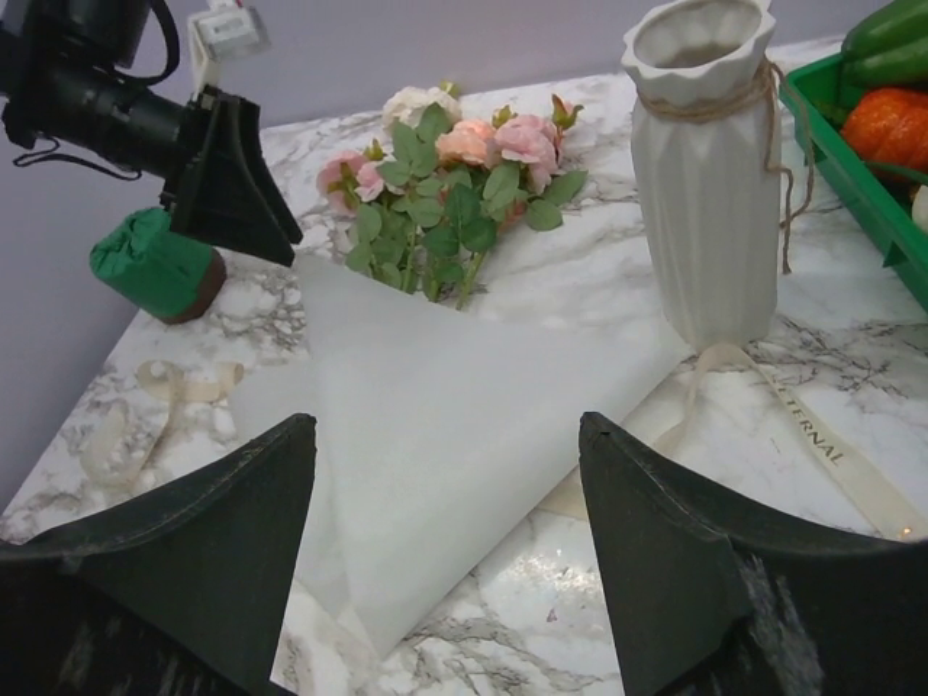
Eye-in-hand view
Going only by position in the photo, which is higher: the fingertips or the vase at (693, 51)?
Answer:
The vase at (693, 51).
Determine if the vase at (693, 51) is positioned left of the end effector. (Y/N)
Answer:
N.
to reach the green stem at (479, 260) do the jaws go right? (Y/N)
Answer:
Y.
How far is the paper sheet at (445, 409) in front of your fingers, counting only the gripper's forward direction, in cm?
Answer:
Approx. 18.2 cm.
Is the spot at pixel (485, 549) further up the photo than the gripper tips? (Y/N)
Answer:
N.
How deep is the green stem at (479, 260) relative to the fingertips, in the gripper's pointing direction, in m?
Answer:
Approx. 0.347 m.
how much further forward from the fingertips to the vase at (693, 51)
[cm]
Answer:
Approx. 23.7 cm.
